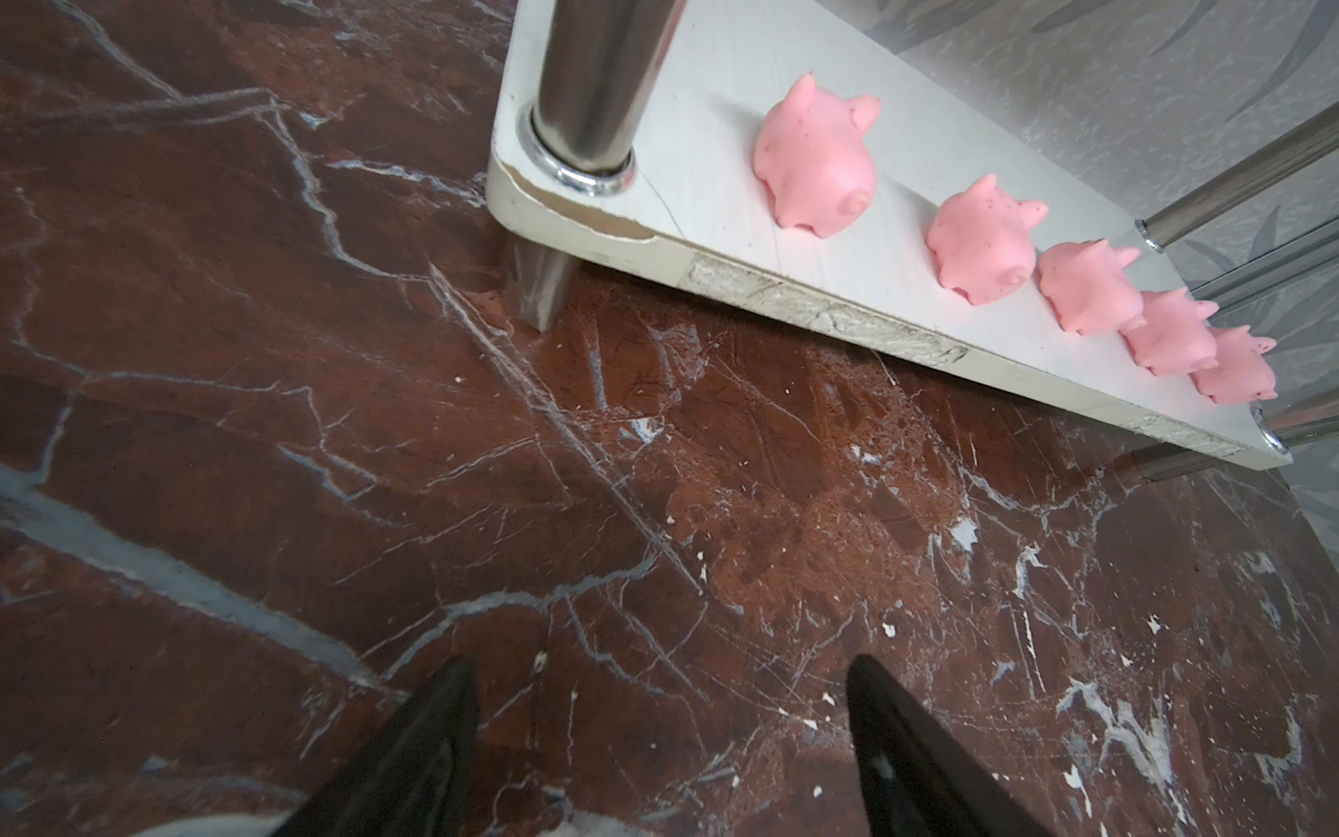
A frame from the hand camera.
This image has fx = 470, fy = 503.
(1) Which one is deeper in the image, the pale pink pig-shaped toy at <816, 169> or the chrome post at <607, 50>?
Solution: It would be the pale pink pig-shaped toy.
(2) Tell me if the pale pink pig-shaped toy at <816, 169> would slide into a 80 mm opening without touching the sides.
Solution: yep
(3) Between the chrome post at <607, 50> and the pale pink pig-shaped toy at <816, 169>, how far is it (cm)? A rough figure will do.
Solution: Roughly 7 cm in a straight line.
